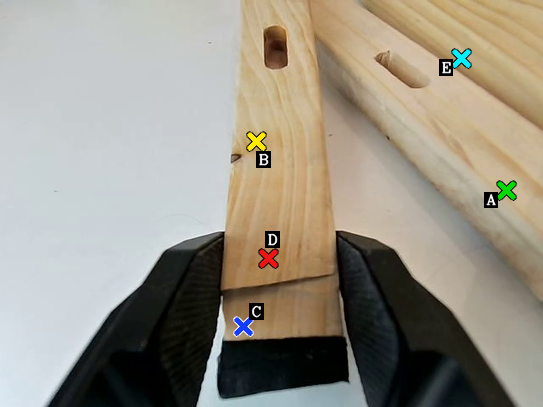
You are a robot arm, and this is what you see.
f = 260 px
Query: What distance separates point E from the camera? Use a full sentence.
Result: Measured from the camera, point E is 13.2 cm away.
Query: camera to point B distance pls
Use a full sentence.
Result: In camera coordinates, point B has a depth of 10.7 cm.
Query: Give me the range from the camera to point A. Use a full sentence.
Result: From the lens, point A is about 8.2 cm away.
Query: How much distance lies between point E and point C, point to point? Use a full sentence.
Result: Point C lies at a distance from point E of about 16.5 cm.
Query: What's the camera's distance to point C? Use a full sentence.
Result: Seen from the camera, point C lies at a depth of 8.1 cm.
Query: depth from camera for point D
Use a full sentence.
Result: From the viewpoint of this photo, point D is 8.7 cm away.
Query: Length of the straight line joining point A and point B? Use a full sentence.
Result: The Euclidean distance from point A to point B measures 8.8 cm.
